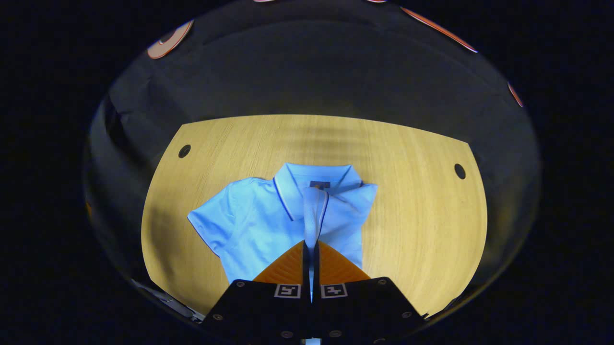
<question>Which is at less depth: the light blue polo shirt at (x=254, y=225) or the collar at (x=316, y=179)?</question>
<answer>The nearer one is the light blue polo shirt.</answer>
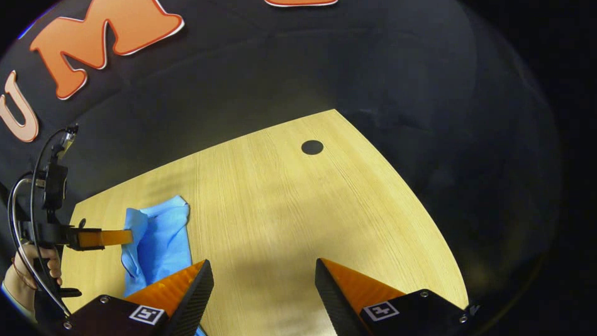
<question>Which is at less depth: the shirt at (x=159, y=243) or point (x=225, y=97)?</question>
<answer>The nearer one is the shirt at (x=159, y=243).</answer>
